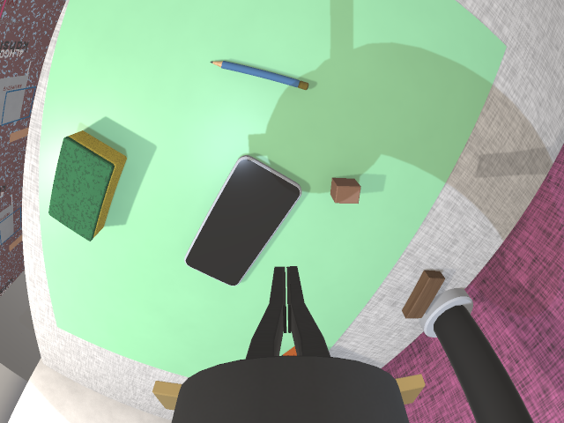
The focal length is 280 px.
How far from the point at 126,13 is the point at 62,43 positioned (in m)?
0.081

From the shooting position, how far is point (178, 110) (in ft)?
0.769

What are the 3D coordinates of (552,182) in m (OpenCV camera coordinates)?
(0.548, -0.058, 0.384)

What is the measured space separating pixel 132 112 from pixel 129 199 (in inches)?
3.64

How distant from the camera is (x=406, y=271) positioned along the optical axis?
0.334m

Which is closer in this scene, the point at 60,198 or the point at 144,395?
the point at 60,198

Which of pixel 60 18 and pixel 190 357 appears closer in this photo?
pixel 60 18

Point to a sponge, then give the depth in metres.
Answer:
[85, 183], 0.224 metres

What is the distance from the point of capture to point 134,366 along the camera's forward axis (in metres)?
0.411

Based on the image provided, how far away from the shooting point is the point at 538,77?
0.725 feet

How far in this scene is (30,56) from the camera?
1.092 ft

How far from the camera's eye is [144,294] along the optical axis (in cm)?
32.9

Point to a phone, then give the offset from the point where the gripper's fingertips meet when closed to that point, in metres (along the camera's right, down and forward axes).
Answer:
[241,220], offset (-0.042, -0.029, 0.127)

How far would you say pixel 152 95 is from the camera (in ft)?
0.741

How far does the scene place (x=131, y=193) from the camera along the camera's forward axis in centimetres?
26.7

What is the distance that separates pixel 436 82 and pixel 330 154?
13.3 centimetres

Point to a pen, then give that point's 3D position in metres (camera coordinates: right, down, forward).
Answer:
[262, 74], at (-0.017, -0.116, 0.219)

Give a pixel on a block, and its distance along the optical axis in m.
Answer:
(345,190), 0.252 m

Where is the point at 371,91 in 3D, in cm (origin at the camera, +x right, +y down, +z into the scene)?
(8.2, -11.1, 23.4)

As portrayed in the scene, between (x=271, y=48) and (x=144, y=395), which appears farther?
(x=144, y=395)

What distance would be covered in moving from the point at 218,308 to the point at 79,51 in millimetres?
339
